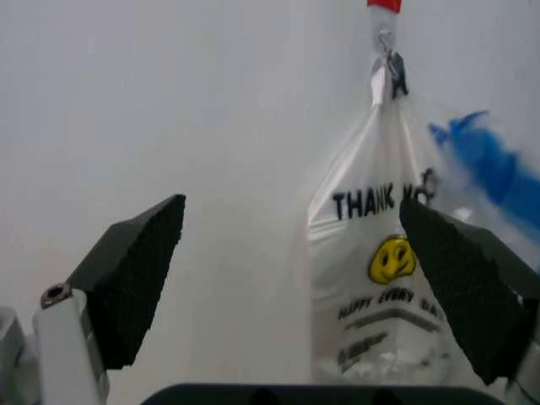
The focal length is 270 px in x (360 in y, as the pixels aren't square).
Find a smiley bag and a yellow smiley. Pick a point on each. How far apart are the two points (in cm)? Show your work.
Smiley bag: pixel (381, 331), depth ≈ 48.0 cm
Yellow smiley: pixel (394, 261), depth ≈ 46.3 cm
Offset across the image ≈ 9.7 cm
Depth offset = 48.0 - 46.3 = 1.7 cm
Straight-line distance = sqrt(offset across the image^2 + depth offset^2) = sqrt(9.7^2 + 1.7^2) = 9.8 cm
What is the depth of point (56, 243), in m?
0.405
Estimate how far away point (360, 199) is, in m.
0.433
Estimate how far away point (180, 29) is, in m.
0.399
